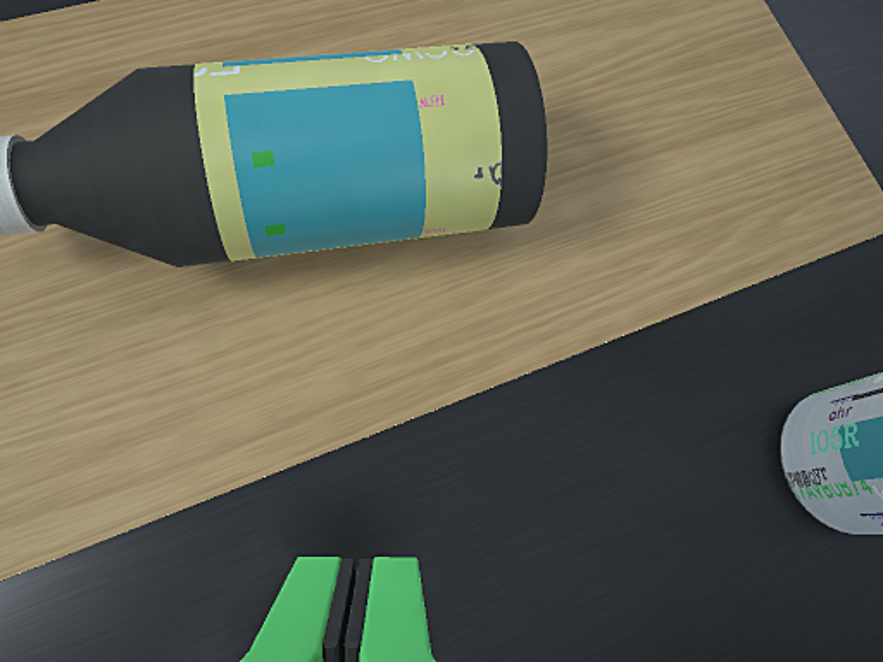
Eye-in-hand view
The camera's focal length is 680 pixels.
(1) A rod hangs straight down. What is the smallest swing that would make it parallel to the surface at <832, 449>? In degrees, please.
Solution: approximately 0 deg
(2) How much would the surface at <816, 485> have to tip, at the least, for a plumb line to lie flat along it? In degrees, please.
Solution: approximately 0 deg
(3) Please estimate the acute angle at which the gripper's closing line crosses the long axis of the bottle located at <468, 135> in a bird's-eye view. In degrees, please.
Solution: approximately 11 deg
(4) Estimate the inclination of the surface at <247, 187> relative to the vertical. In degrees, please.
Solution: approximately 47 deg
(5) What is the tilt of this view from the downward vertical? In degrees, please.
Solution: approximately 19 deg
